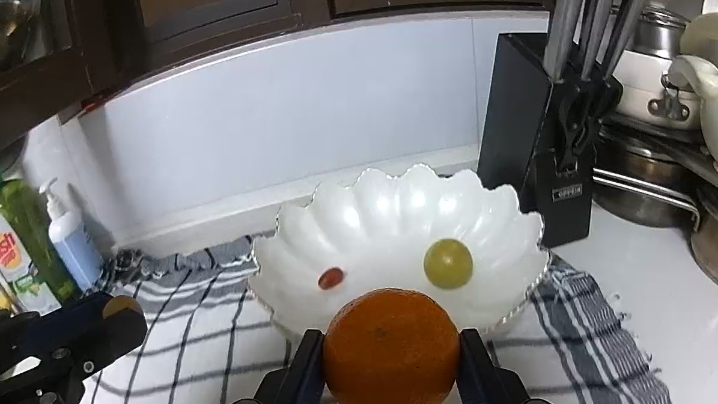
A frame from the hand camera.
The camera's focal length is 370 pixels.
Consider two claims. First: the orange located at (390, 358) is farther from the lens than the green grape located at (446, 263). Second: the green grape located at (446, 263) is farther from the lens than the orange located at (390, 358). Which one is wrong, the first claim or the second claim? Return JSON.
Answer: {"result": "the first claim"}
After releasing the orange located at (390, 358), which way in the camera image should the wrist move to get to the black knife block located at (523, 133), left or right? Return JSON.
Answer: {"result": "right"}
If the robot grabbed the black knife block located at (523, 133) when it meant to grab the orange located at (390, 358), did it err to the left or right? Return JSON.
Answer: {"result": "right"}
